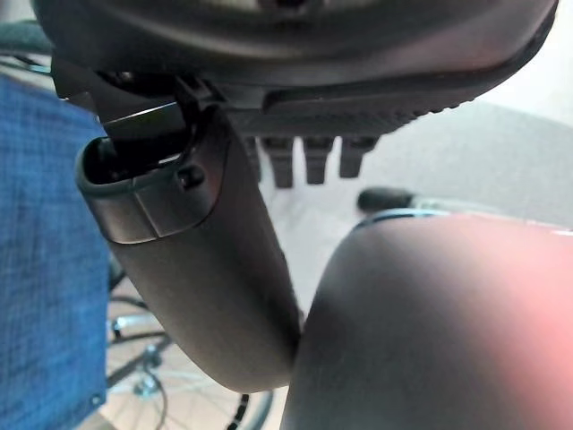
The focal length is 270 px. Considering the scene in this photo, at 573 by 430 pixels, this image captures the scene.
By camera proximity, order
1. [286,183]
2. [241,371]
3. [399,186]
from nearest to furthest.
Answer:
1. [241,371]
2. [286,183]
3. [399,186]

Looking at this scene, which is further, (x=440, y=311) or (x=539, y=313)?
(x=539, y=313)

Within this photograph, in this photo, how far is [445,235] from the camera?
0.088 m

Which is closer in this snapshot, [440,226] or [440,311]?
[440,311]

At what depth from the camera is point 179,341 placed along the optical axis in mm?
80

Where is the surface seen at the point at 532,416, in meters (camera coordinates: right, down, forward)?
(0.066, 0.051, 0.070)

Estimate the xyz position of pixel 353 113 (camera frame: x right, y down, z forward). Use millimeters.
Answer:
(17, -28, 68)

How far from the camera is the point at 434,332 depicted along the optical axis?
0.064 m

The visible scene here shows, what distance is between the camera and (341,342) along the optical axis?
0.075 metres

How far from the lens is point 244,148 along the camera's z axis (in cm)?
6.6

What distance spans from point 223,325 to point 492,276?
0.321ft

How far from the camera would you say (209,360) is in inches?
3.27

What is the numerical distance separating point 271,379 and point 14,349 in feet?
1.385

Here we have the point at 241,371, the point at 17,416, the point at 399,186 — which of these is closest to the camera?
the point at 241,371

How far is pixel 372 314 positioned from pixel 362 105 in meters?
0.054

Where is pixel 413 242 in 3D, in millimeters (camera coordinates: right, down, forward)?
(40, 6, 85)

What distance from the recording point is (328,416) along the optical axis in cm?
6.8

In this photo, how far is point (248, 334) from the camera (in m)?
0.077

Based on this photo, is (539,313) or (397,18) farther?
(539,313)

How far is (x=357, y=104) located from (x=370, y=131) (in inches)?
0.97

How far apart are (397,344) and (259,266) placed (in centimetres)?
3.9

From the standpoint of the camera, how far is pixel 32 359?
354 millimetres
